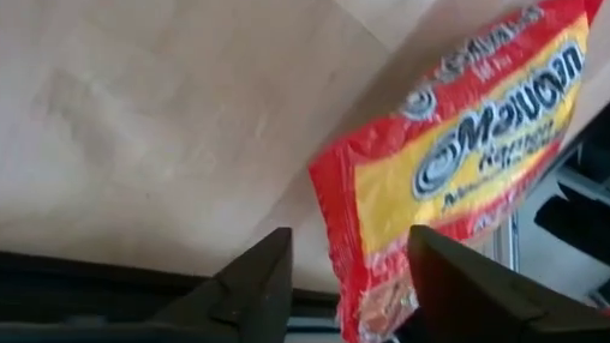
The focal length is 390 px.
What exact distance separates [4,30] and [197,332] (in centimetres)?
8.6

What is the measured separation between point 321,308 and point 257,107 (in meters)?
0.135

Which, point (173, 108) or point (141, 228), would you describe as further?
point (141, 228)

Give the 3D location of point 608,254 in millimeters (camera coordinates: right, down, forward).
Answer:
(919, 253, 1153)

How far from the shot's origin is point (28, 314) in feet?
0.398

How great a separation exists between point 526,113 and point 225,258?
0.130 meters

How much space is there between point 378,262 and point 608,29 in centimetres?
18.5

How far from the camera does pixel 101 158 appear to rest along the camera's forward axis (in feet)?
0.381

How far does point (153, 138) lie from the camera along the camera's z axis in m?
0.120

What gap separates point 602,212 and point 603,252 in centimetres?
13.8

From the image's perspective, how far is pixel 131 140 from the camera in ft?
0.384

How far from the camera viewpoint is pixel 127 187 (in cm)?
12.6

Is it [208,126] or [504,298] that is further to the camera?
[208,126]

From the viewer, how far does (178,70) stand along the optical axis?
11.1 centimetres

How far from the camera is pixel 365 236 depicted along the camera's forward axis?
11.2 cm

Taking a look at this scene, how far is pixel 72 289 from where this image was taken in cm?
13.1

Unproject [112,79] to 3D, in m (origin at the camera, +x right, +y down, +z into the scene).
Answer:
(-0.051, -0.025, 0.104)

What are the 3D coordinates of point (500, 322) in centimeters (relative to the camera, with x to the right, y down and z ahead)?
(3.2, 2.4, 6.2)

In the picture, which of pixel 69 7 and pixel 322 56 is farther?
pixel 322 56

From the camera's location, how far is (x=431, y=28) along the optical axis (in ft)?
0.470

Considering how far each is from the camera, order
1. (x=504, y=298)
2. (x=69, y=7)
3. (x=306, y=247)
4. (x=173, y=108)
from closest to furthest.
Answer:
(x=504, y=298), (x=69, y=7), (x=173, y=108), (x=306, y=247)

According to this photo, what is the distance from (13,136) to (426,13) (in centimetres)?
13.3

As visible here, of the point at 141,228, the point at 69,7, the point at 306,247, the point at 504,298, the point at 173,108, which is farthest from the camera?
the point at 306,247
